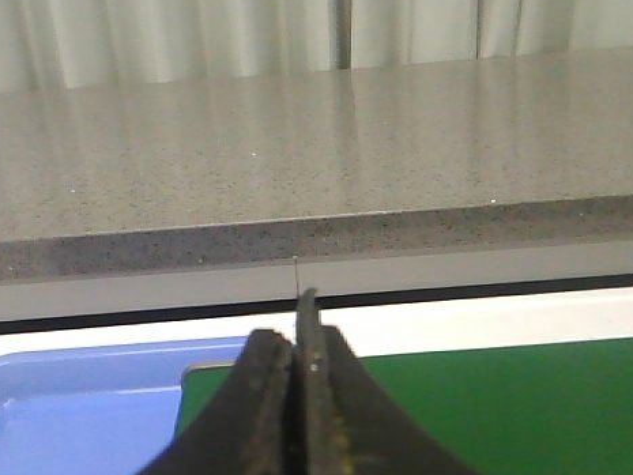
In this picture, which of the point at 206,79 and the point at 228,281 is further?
the point at 206,79

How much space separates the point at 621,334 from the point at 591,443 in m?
0.227

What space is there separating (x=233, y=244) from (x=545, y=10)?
0.856 m

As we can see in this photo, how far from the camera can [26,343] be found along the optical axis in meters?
0.599

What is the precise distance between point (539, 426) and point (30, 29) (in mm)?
1027

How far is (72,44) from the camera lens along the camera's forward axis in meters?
1.106

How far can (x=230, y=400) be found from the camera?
9.1 centimetres

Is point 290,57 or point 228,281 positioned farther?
point 290,57

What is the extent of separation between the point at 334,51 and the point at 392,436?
1146 mm

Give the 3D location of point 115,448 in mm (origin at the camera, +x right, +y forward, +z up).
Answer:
(-142, 472, -148)

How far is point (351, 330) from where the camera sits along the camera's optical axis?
1.968 ft

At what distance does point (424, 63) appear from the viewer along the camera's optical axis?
1156mm

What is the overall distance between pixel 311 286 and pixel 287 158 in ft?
0.593

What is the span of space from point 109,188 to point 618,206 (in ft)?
1.592

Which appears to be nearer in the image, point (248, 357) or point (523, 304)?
point (248, 357)

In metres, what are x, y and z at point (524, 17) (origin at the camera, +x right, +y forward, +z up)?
(0.363, 1.174, 0.385)

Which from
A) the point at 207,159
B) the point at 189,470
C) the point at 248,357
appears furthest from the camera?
the point at 207,159

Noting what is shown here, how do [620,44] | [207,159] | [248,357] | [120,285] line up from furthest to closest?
1. [620,44]
2. [207,159]
3. [120,285]
4. [248,357]

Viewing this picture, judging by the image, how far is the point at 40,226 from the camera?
603 millimetres

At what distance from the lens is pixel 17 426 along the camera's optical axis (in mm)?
499

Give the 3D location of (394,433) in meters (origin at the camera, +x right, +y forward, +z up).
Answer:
(0.009, 0.082, -0.024)

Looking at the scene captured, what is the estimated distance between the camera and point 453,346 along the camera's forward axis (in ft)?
1.867

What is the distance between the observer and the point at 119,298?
61.7 centimetres
